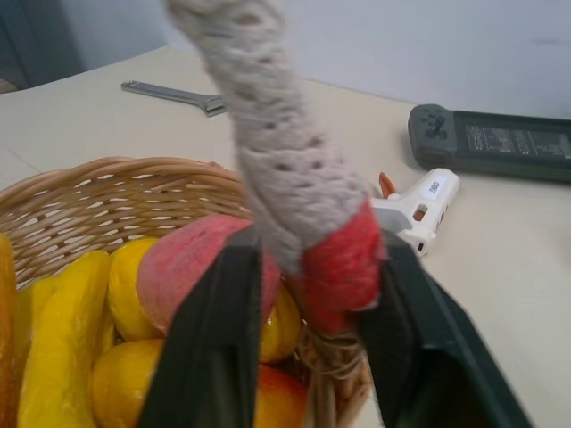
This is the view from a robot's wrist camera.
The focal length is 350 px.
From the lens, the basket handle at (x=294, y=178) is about 59mm away.
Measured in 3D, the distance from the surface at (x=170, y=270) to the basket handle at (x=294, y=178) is 98mm.
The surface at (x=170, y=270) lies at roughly 141mm from the camera.
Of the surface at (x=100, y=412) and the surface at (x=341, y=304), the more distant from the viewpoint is the surface at (x=100, y=412).
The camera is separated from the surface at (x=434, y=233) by 256mm.
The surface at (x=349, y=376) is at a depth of 98mm.
